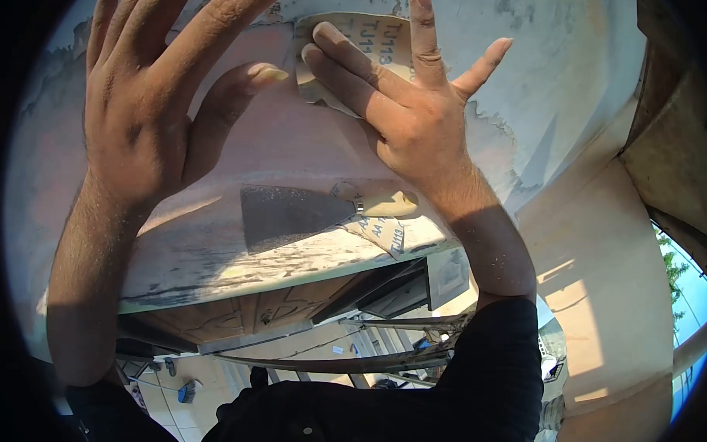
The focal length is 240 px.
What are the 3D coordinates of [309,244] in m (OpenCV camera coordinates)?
(-0.043, 0.023, 0.230)

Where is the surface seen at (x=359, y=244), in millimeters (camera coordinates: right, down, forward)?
(6, 25, 257)

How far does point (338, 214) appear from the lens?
0.843ft

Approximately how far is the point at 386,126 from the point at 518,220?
4.709ft

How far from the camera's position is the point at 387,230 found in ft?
0.92

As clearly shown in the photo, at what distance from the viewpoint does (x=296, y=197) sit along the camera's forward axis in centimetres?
24.2

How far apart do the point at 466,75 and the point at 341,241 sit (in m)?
0.20

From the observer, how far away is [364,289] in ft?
5.12

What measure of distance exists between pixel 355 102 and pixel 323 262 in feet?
0.49

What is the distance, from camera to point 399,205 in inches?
10.90

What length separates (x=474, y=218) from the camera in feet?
0.70

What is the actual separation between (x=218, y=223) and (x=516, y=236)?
33.7 centimetres

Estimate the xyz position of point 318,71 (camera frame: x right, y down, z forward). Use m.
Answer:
(-0.025, -0.100, 0.137)

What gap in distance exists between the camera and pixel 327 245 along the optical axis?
9.41 inches

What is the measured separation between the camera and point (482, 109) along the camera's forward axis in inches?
9.93

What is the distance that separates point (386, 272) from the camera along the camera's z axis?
1.39 m
